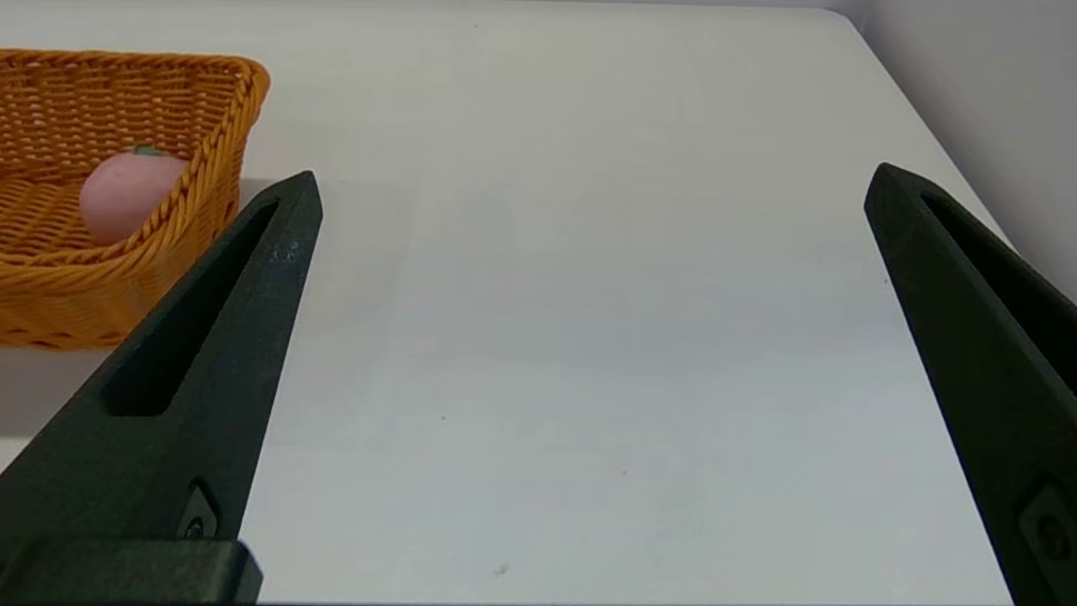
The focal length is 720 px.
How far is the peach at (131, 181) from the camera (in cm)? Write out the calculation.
Actual size ≈ 5.5 cm
Endpoints: (89, 233), (159, 149)
Apparent size = √((159 − 89)² + (233 − 149)²) = 109 px
Depth = focal length × actual size ÷ apparent size = 720 × 5.5 ÷ 109 = 36.3 cm
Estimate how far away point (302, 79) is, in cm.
54.5
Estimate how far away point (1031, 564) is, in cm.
7.8
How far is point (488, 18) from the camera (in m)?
0.634
